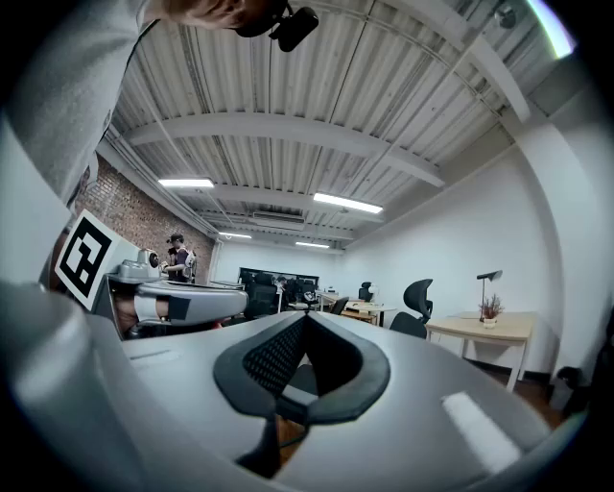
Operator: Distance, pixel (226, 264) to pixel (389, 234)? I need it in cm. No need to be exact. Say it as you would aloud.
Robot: four hundred ninety-nine centimetres
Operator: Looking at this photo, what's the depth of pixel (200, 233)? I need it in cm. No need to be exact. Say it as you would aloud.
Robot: four hundred thirty centimetres
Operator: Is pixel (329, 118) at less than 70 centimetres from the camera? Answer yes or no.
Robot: no
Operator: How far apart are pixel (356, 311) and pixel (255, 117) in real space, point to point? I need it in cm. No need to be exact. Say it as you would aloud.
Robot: three hundred centimetres
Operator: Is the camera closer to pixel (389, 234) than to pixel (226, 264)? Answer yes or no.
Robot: yes
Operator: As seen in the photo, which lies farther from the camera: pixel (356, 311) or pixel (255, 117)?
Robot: pixel (356, 311)
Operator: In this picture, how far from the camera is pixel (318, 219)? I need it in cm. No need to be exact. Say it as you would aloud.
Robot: four hundred twenty-two centimetres
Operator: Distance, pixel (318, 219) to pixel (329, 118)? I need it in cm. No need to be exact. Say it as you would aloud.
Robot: two hundred ninety-three centimetres
